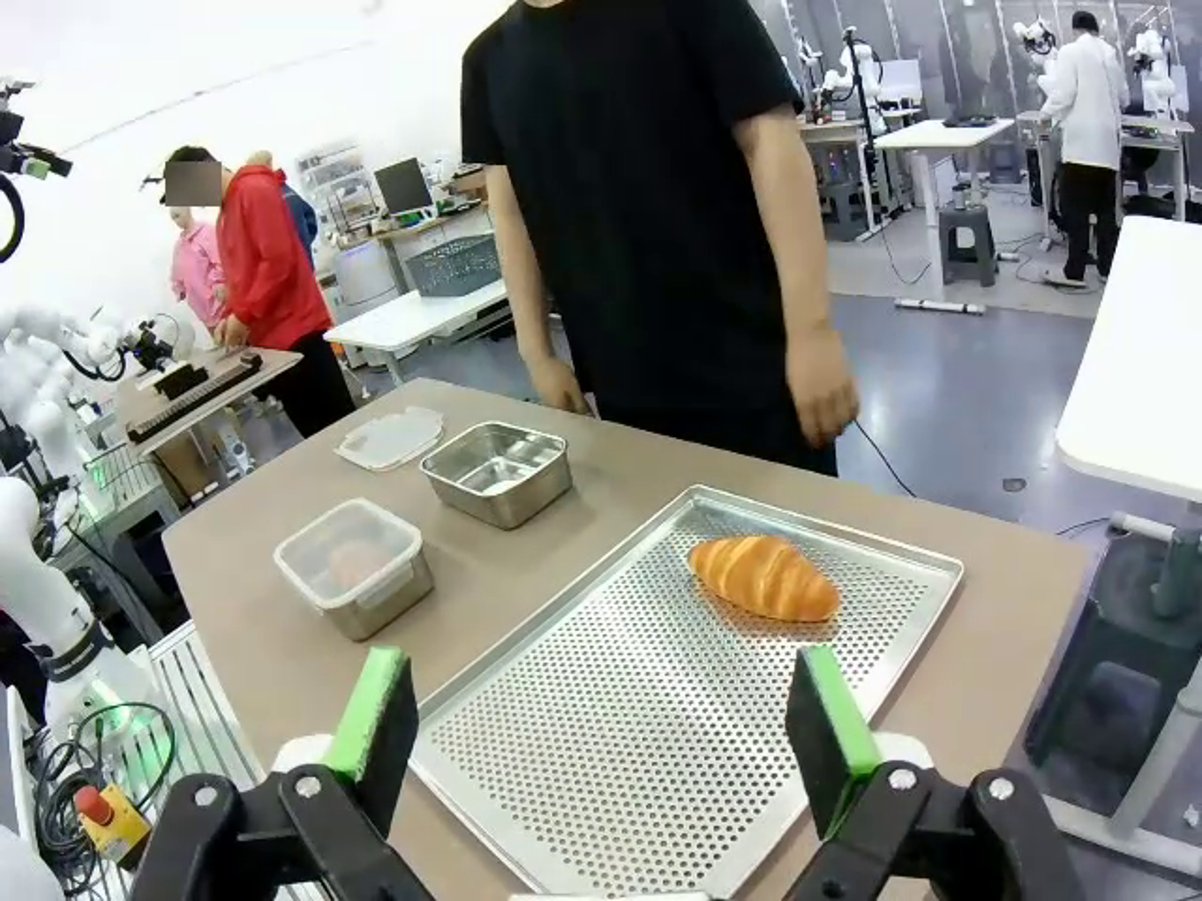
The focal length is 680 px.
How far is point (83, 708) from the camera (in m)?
0.739
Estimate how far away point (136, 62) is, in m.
2.841
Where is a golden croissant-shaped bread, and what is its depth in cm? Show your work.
Pixel: (761, 573)
Endpoints: (758, 614), (771, 538)
Apparent span = √((771 - 758)² + (614 - 538)²) = 77 px
Physical span ≈ 6.3 cm
Depth = focal length · physical span / apparent span = 680 · 6.3 / 77 = 55.6 cm
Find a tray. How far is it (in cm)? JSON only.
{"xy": [607, 749], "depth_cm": 46.9}
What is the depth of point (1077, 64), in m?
2.250
